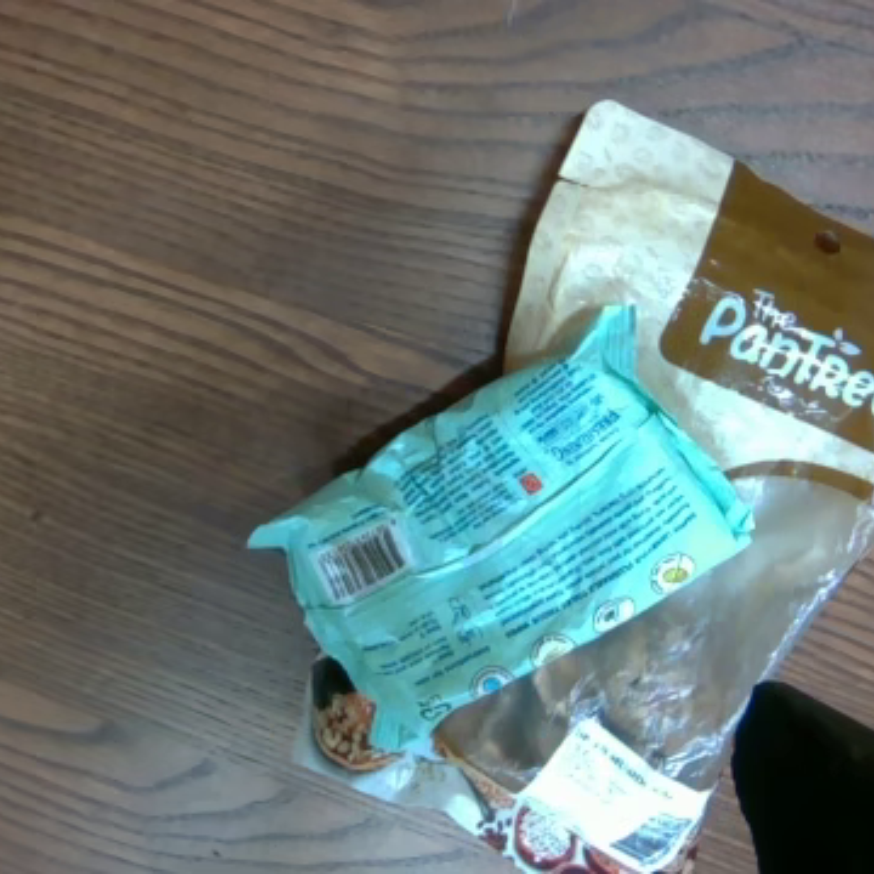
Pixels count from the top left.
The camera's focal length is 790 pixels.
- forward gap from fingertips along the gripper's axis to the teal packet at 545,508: 11.3 centimetres
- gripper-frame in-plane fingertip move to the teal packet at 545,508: 5.3 centimetres right; 3.9 centimetres down
